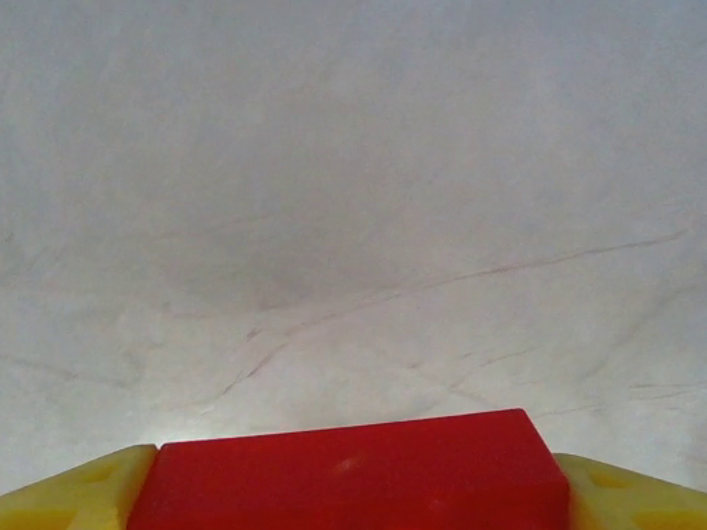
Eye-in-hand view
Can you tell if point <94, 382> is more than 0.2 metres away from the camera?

no

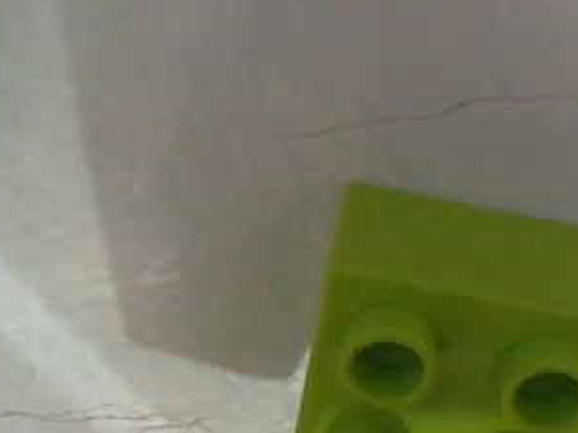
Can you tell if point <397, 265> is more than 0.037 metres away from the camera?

yes

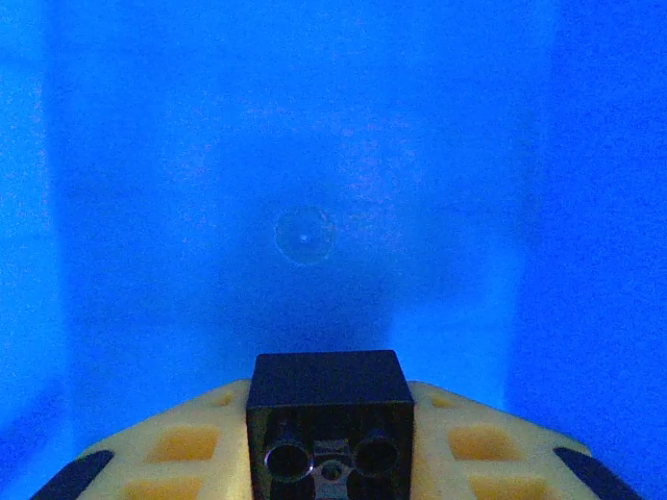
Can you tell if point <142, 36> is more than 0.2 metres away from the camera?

no

